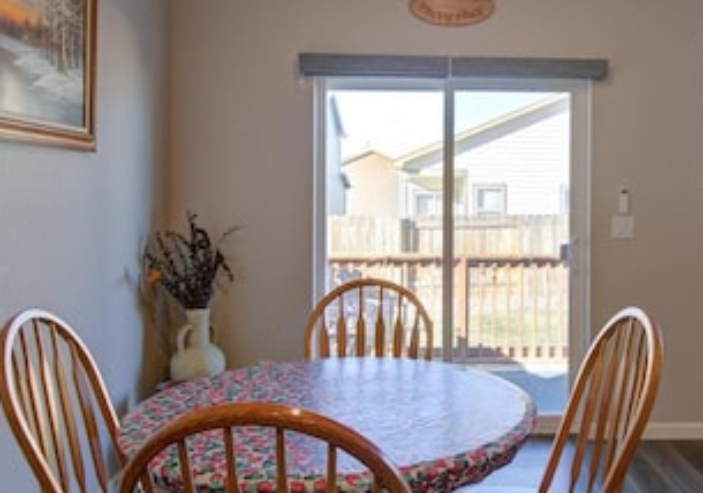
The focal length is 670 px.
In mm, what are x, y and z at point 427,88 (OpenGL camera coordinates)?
(409, 810, -3412)

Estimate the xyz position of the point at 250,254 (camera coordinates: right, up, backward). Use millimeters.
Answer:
(-477, -38, -3478)

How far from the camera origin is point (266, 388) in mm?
1834

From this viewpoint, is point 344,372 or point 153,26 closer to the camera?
point 344,372

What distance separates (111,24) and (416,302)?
1.66 meters

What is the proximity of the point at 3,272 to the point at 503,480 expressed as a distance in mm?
2018

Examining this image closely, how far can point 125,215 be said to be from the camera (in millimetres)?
3010

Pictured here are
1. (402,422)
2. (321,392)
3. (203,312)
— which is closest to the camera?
(402,422)

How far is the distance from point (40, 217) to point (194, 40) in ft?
4.74

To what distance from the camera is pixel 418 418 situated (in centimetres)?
153

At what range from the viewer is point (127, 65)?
9.87 feet

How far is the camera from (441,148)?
11.2 ft

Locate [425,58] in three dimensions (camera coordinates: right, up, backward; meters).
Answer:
(0.38, 0.93, -3.29)

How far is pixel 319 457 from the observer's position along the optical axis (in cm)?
129

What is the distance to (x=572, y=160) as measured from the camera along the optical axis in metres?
3.37

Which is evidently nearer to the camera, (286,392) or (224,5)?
(286,392)

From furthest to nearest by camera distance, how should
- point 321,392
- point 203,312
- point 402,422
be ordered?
1. point 203,312
2. point 321,392
3. point 402,422

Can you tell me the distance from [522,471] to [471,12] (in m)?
2.20

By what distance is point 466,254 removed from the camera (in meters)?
3.45

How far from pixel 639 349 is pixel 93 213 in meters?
2.05

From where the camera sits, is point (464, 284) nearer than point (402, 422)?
No

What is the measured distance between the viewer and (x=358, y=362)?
2.11 meters

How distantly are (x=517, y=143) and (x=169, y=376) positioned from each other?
2030 millimetres
